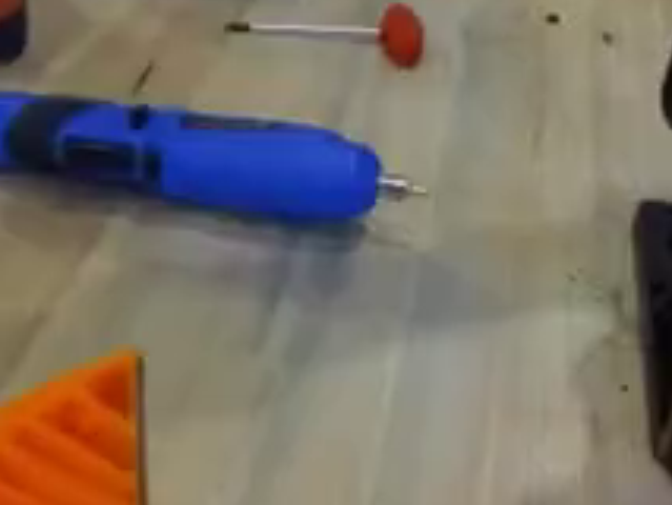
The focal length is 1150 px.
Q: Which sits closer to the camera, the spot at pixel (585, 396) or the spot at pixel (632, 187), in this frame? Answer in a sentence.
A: It looks like the spot at pixel (585, 396) is nearer.
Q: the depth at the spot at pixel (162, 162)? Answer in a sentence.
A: I'd say 539 mm.
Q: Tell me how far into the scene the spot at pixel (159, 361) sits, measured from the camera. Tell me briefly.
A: Depth: 458 mm.
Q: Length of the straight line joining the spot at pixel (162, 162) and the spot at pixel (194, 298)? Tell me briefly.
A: Around 77 mm, point to point.
